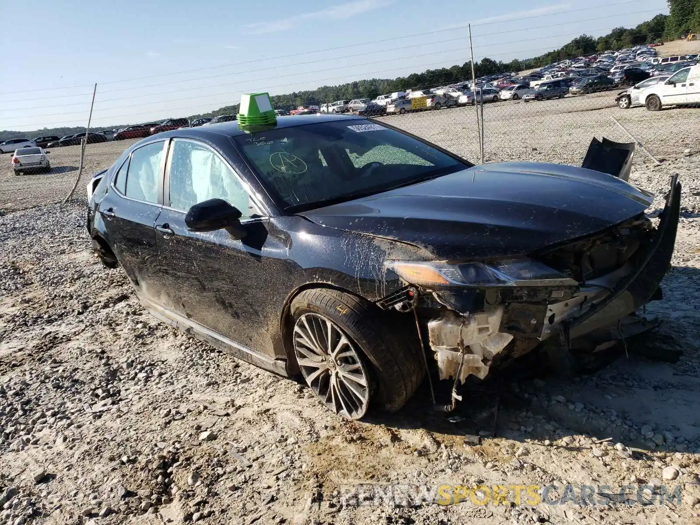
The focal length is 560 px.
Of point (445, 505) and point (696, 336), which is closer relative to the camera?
point (445, 505)

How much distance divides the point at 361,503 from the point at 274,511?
40cm

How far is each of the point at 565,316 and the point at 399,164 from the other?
5.58 feet

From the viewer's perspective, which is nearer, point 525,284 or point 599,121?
point 525,284

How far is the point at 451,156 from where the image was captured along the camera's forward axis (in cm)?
425

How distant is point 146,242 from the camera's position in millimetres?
4293

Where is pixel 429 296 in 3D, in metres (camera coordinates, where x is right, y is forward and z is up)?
(0.36, 2.57, -0.16)

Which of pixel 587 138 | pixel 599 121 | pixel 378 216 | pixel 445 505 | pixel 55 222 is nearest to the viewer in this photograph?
pixel 445 505

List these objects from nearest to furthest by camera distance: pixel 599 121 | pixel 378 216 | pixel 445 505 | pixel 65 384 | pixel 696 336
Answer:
pixel 445 505 < pixel 378 216 < pixel 696 336 < pixel 65 384 < pixel 599 121

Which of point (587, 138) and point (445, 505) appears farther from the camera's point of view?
point (587, 138)

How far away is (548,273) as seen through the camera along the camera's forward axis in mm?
2506

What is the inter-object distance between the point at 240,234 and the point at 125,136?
50603 mm

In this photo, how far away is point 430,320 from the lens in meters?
2.65

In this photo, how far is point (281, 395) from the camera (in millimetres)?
3604

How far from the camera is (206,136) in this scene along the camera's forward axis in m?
3.90

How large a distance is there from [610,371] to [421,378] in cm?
122

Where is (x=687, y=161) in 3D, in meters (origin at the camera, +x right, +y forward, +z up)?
(5.43, 9.02, 1.63)

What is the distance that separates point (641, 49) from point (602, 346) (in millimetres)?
75871

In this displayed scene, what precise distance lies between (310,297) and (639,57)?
211ft

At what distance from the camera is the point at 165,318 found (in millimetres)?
4453

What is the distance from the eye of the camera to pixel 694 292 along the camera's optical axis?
13.7ft

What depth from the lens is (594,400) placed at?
301 cm

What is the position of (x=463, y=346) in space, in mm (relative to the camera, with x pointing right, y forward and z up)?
(517, 2557, -383)
